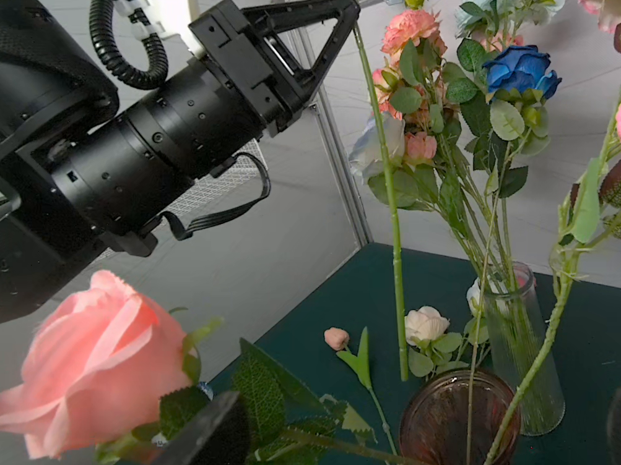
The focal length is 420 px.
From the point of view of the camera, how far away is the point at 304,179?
40.70 inches

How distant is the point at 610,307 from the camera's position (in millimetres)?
620

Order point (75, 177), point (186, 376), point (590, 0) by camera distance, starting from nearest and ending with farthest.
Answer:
point (186, 376), point (590, 0), point (75, 177)

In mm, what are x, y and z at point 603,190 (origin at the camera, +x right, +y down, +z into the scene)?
(175, -22, 214)

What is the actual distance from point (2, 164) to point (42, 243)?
0.046 meters

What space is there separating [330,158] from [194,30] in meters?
0.822

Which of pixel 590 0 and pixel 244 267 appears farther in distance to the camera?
pixel 244 267

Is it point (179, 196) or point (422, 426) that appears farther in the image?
point (422, 426)

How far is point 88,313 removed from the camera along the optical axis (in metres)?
0.182

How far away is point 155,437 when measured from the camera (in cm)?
18.6

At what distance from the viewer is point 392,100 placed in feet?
1.459

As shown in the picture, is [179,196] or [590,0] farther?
[179,196]

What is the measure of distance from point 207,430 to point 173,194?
0.211 meters

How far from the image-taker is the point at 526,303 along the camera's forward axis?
47.8 centimetres

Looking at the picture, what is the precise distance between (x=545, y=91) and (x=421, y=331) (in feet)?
1.545

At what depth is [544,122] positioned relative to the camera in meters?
0.350

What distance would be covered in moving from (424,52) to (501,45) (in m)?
0.093

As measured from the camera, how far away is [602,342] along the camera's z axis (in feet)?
1.882

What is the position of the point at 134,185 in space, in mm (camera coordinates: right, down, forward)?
(-100, -29, 285)

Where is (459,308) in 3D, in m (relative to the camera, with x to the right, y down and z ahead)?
(0.287, 0.136, 0.771)

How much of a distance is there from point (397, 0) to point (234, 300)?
2.131ft

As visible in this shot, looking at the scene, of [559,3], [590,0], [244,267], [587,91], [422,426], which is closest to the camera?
[590,0]

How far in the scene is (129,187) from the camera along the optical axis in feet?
0.934
